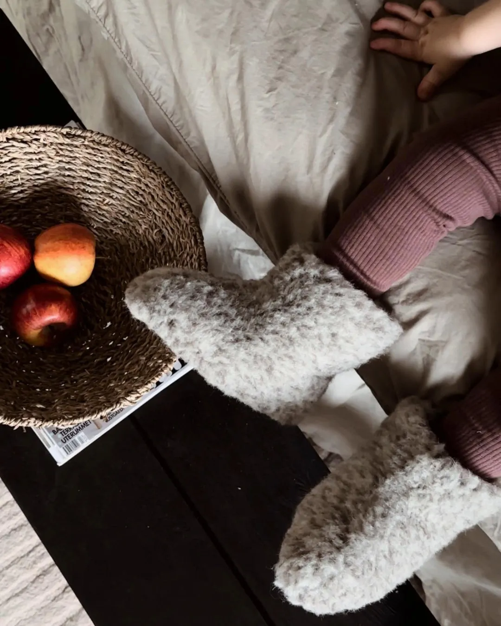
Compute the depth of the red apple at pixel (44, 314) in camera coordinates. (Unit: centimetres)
89.5
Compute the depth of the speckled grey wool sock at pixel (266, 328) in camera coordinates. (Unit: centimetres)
76.1
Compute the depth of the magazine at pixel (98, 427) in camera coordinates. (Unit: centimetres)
93.1
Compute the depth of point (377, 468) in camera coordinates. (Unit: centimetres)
77.7
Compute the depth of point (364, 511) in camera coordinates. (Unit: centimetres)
76.0
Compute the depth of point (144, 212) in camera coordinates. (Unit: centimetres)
94.6
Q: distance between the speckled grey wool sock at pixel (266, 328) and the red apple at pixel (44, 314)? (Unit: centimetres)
26.0
